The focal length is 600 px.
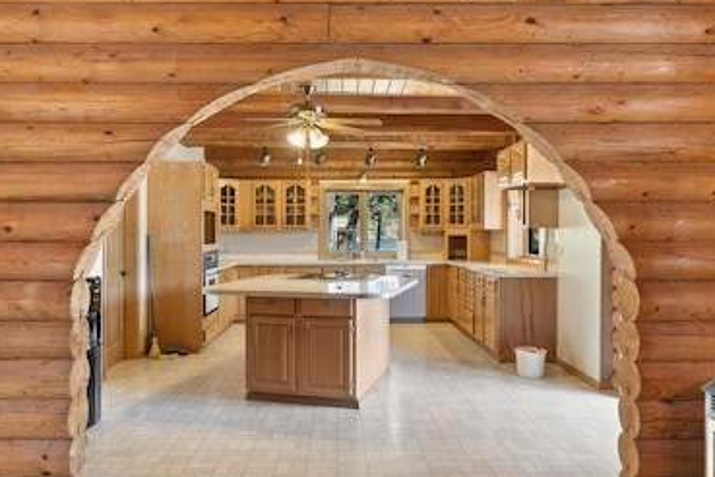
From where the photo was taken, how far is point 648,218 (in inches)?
112

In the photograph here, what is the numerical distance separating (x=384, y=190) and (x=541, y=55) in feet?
24.0

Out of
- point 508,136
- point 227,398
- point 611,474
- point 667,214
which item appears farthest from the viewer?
point 508,136

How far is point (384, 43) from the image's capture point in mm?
2869

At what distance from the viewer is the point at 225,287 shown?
5.01m

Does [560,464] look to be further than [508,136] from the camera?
No

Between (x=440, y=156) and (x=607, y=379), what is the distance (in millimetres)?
4903

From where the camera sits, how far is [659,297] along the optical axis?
112 inches

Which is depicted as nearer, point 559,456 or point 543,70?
point 543,70

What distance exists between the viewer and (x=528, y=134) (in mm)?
2969

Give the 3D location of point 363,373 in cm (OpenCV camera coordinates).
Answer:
(5, 116, 522)

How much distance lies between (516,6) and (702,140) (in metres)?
1.09

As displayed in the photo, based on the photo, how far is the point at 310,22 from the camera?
2854 mm

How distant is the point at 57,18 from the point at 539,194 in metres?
5.15

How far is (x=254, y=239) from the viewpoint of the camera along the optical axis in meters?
10.3

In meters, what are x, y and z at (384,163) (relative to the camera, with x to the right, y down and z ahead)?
(0.45, -1.22, 9.81)

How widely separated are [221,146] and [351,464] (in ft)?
20.2

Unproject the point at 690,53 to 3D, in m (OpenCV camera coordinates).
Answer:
(1.59, -0.88, 2.85)

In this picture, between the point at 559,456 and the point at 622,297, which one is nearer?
the point at 622,297

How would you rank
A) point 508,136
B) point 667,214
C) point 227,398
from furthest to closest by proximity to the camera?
point 508,136, point 227,398, point 667,214

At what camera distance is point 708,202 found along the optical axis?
284 centimetres

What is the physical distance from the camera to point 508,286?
6803 millimetres

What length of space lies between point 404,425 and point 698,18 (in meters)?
3.27
